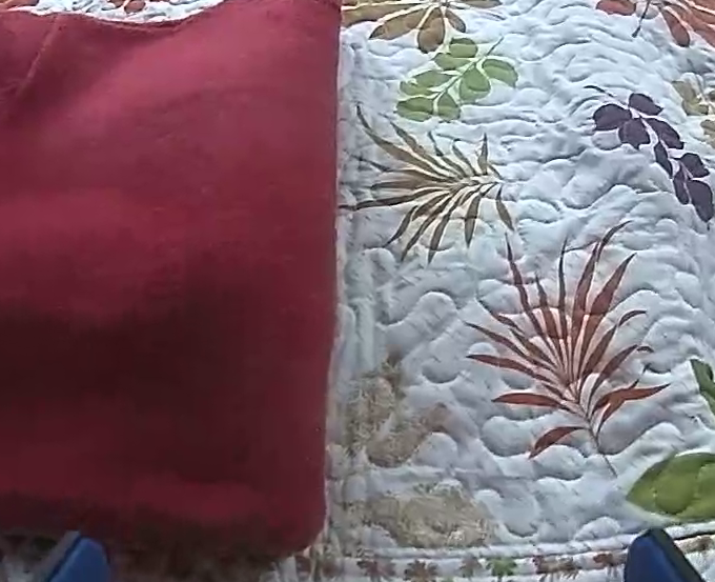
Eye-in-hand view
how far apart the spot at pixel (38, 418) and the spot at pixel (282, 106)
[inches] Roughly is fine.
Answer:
7 inches
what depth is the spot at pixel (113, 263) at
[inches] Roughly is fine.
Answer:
9 inches
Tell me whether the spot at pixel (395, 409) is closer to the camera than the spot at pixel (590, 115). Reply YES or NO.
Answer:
YES
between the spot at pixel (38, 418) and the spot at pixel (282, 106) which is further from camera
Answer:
the spot at pixel (282, 106)
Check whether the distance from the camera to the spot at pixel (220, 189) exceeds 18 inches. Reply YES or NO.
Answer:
NO
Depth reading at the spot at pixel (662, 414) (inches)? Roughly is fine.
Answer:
10 inches
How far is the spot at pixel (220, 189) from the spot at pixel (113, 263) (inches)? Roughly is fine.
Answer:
2 inches
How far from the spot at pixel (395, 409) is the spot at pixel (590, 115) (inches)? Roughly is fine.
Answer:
8 inches
